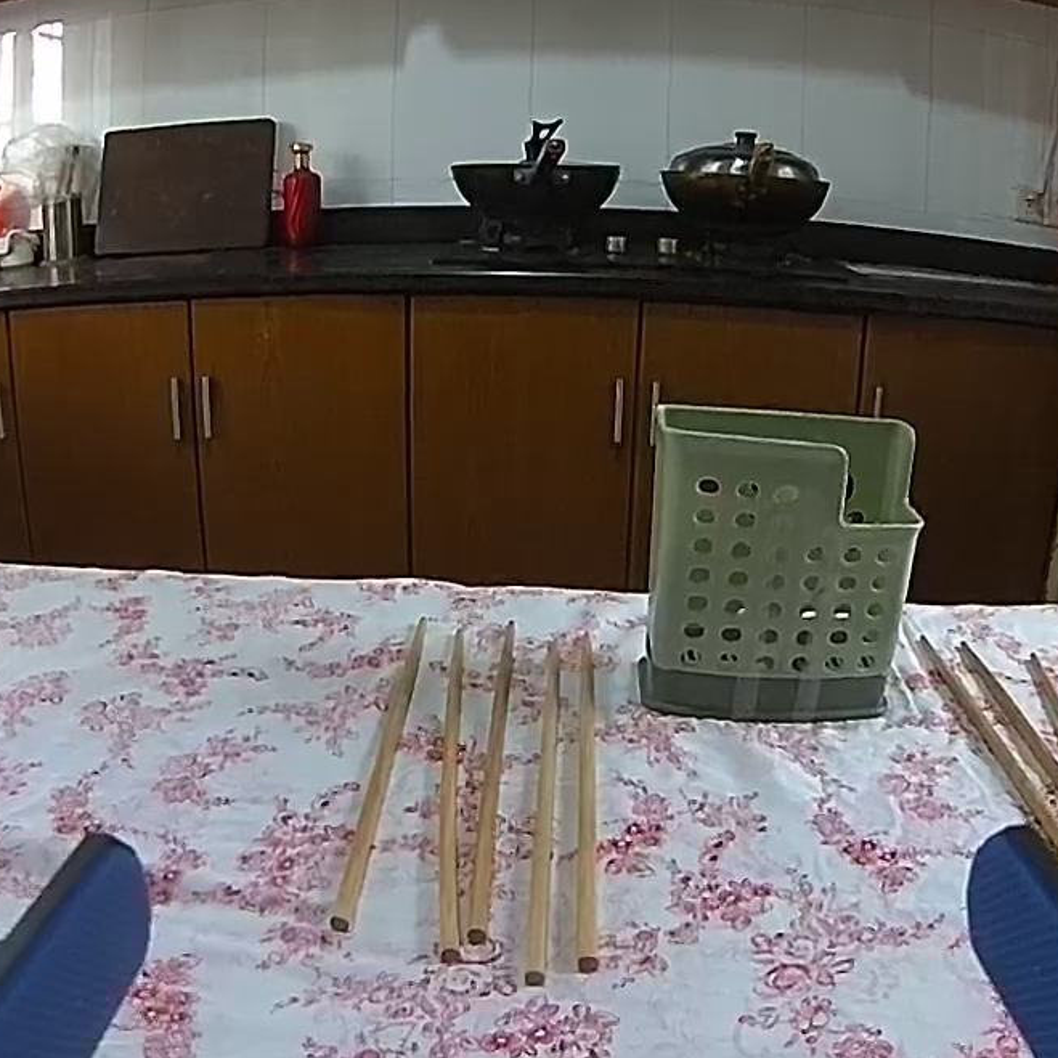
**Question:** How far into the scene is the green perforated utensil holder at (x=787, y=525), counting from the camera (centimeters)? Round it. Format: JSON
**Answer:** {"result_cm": 45}

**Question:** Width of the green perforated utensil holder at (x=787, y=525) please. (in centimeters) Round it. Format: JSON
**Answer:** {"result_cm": 13}

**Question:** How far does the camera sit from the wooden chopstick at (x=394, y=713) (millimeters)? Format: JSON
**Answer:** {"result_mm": 472}

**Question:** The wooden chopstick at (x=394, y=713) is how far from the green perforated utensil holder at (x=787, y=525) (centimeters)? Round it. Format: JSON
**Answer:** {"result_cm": 21}

